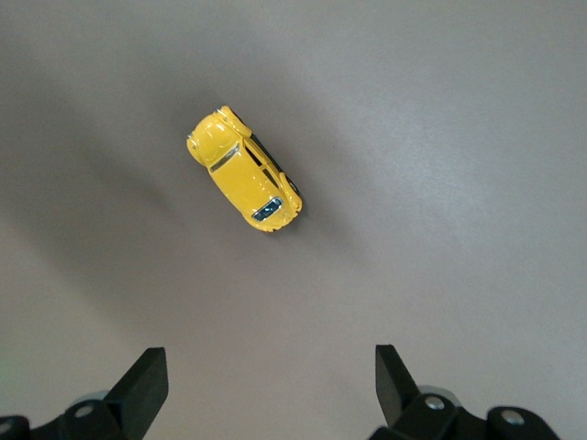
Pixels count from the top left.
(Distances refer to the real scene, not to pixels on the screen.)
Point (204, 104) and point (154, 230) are 5 inches apart.
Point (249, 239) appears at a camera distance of 12 inches.
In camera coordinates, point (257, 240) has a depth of 12 inches.
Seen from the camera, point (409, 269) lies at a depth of 11 inches.
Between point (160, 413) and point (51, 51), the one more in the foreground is point (51, 51).
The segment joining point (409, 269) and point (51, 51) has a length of 13 inches.
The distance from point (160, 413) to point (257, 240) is 8 inches.
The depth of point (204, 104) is 11 inches.
